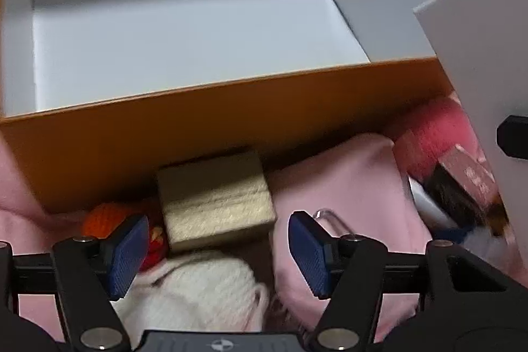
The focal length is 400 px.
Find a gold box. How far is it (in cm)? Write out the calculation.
Location: (217, 200)
Edge pixels: (162, 213), (269, 191)
Apparent span = sqrt((269 - 162)^2 + (213 - 191)^2) = 109 px
Actual span ≈ 5.9 cm
Depth = focal length * actual span / apparent span = 400 * 5.9 / 109 = 21.7 cm
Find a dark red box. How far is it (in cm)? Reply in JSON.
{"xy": [467, 186], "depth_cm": 21.4}
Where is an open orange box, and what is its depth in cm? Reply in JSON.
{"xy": [219, 138], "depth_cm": 20.6}
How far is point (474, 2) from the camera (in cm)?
13.9
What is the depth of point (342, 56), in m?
0.357
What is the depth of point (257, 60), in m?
0.334
